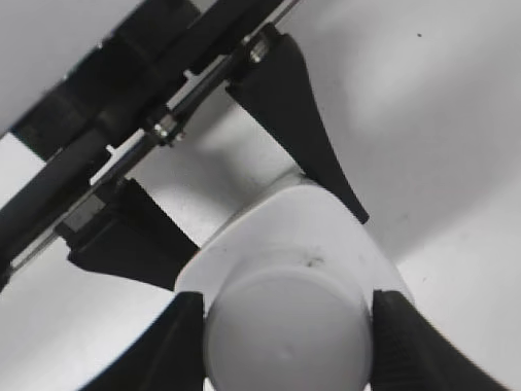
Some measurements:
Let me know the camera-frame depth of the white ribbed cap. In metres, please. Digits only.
0.107
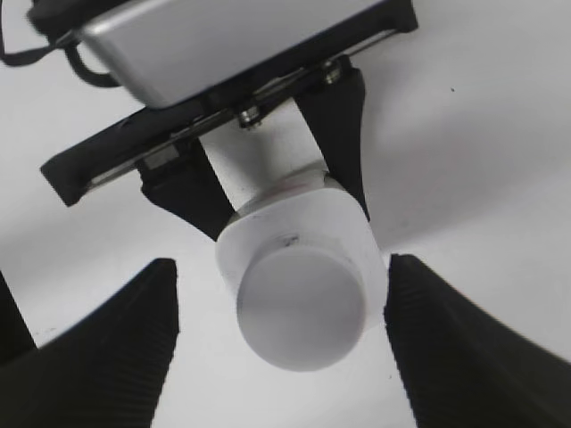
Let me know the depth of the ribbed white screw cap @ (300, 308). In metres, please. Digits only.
0.128
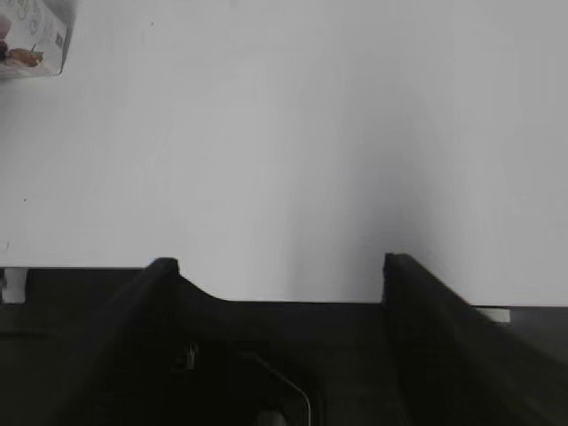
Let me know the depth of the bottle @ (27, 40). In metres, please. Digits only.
0.334
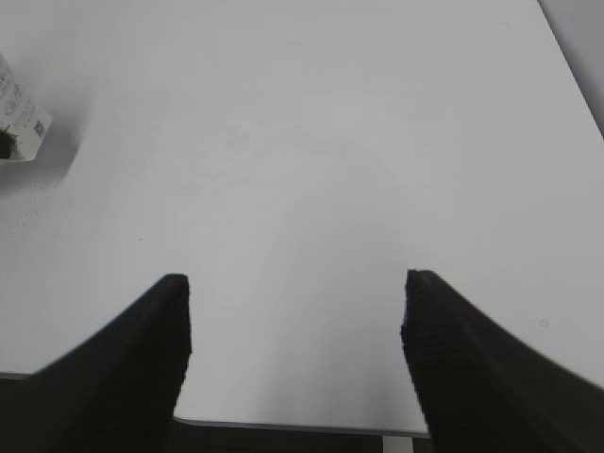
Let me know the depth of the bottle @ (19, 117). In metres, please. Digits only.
0.368
